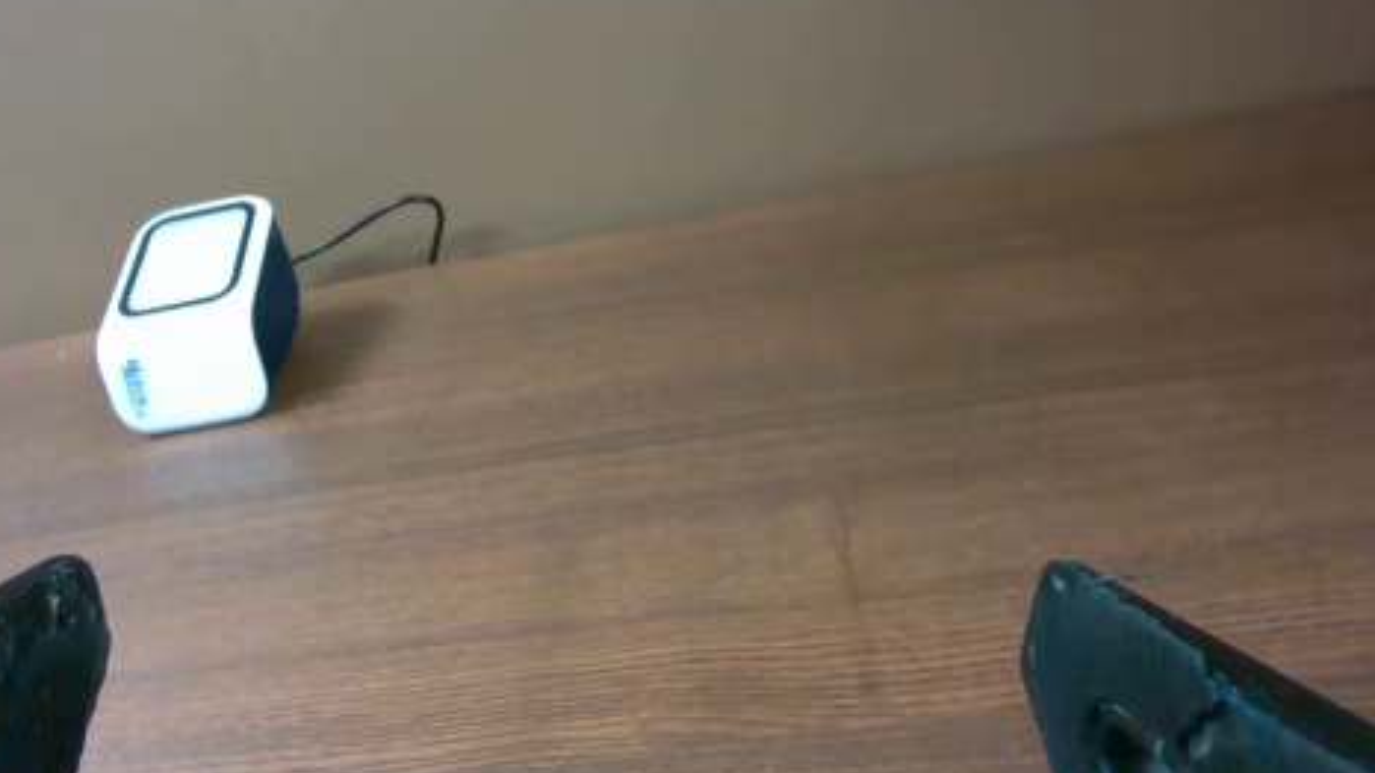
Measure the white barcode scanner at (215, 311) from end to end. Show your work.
Physical size ≈ 10.8 cm
Edges: (98, 333), (296, 297)
Size in the image = √((296 - 98)² + (333 - 297)²) = 201 px
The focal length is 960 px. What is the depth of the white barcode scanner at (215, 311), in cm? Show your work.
Depth = focal length · physical size / size in the image = 960 · 10.8 / 201 = 51.6 cm
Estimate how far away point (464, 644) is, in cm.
34.2
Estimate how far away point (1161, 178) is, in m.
0.54
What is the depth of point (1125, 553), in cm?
31.4
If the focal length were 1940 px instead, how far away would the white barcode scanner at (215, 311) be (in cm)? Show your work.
Depth = focal length · physical size / size in the image = 1940 · 10.8 / 201 = 104.2 cm
